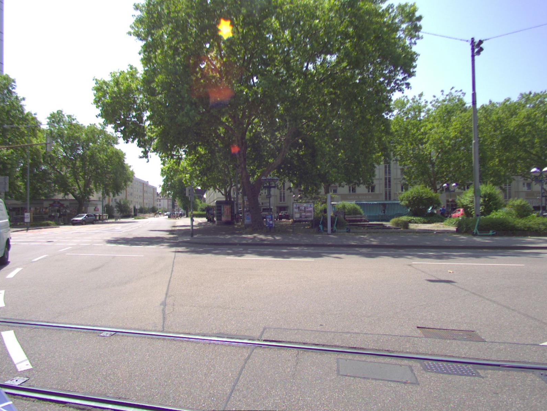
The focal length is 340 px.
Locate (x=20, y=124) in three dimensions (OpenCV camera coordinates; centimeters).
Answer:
(-2868, -888, 3663)

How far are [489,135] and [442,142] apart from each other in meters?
16.2

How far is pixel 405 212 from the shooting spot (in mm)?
40797

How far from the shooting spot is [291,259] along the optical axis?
429 inches

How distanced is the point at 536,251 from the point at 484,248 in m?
1.87

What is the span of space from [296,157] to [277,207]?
3601 centimetres

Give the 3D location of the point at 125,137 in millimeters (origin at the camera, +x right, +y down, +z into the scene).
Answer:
(-9417, -4205, 21085)

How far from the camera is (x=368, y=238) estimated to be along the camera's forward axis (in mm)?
17795

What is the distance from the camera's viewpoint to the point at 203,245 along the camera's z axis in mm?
16328

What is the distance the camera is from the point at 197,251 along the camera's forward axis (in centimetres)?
1331

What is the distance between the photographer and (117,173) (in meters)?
58.0

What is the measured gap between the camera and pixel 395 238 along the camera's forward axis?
1823 centimetres

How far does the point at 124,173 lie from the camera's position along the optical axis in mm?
57886

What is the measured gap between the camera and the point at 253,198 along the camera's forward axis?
85.2ft

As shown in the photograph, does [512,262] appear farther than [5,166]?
No

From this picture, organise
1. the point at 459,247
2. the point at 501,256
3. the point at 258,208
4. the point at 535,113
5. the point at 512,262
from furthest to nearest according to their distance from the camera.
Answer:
the point at 535,113
the point at 258,208
the point at 459,247
the point at 501,256
the point at 512,262

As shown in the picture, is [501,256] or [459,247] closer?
[501,256]

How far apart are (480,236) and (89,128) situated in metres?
59.8

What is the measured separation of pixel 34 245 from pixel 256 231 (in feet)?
46.3

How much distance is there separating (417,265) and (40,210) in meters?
71.4

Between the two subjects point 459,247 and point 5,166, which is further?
point 5,166

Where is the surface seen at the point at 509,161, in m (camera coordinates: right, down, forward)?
(33.78, -6.11, 51.78)

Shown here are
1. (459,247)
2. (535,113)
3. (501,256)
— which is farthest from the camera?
(535,113)
